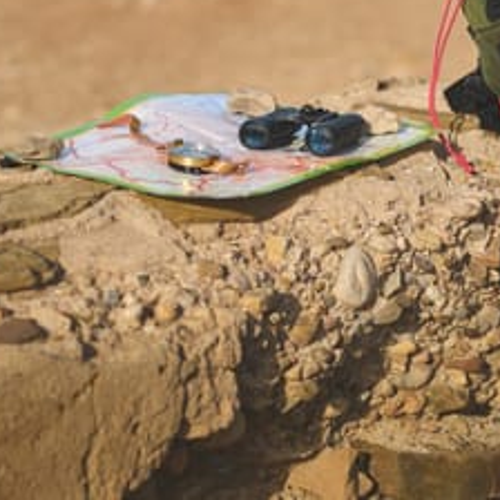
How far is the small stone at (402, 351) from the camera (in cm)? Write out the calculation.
Edge pixels: (389, 359), (414, 340)
Actual size ≈ 5.6 cm
Apparent size = √((414 − 389)² + (359 − 340)²) = 31 px
Focal length ≈ 1440 px
Depth = focal length × actual size ÷ apparent size = 1440 × 5.6 ÷ 31 = 260.1 cm
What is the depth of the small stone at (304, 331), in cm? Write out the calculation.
Edge pixels: (303, 311), (303, 346)
Actual size ≈ 5.8 cm
Apparent size = 346 − 311 = 35 px
Depth = focal length × actual size ÷ apparent size = 1440 × 5.8 ÷ 35 = 238.6 cm
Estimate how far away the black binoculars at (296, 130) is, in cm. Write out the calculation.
Edge pixels: (241, 123), (368, 135)
Actual size ≈ 24.0 cm
Apparent size = √((368 − 241)² + (135 − 123)²) = 128 px
Depth = focal length × actual size ÷ apparent size = 1440 × 24.0 ÷ 128 = 270.0 cm
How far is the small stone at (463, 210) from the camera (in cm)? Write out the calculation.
Edge pixels: (446, 208), (485, 208)
Actual size ≈ 6.9 cm
Apparent size = 485 − 446 = 39 px
Depth = focal length × actual size ÷ apparent size = 1440 × 6.9 ÷ 39 = 254.8 cm
